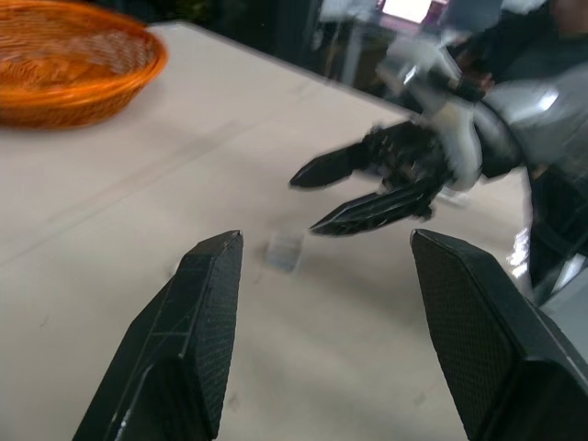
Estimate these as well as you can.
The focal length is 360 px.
Q: Guess how far the spot at (x=199, y=390) is from the lens.
A: roughly 0.062 m
Q: what is distance of the spot at (x=410, y=154) to the camera
A: roughly 0.256 m
Q: Give the depth of the spot at (x=282, y=283) relative to the camera.
A: roughly 0.300 m
